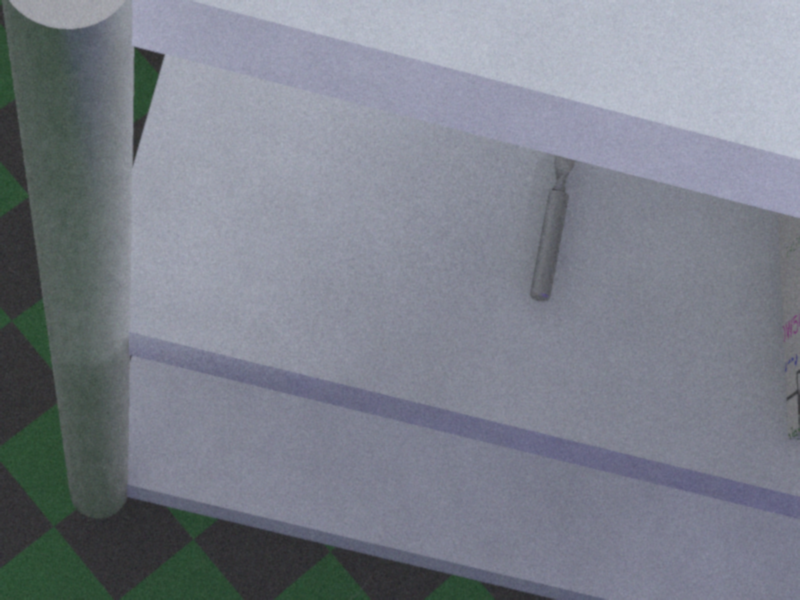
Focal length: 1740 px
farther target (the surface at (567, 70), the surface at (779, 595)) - the surface at (779, 595)
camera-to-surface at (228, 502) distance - 52.9 centimetres
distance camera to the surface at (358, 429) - 54.2 centimetres
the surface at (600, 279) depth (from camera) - 40.0 centimetres
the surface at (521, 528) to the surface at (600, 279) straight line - 16.0 centimetres
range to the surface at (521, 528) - 54.0 centimetres
